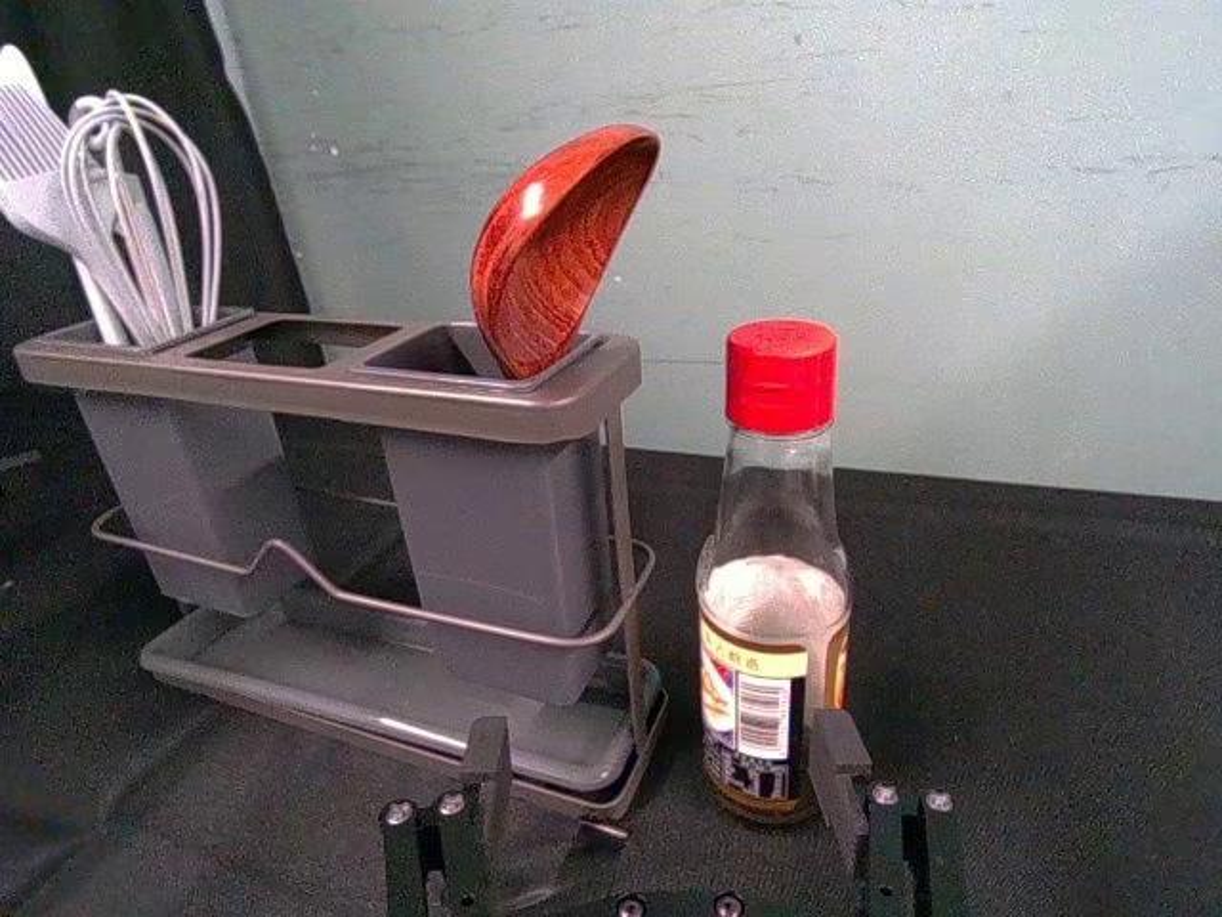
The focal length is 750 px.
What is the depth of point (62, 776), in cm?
30.0
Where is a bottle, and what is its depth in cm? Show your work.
Location: (774, 568)
Edge pixels: (697, 571), (846, 571)
Apparent size = 846 − 697 = 149 px
Physical size ≈ 4.3 cm
Depth = focal length × physical size / apparent size = 750 × 4.3 / 149 = 21.6 cm
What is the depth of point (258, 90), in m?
0.819
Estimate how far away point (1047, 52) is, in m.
0.579
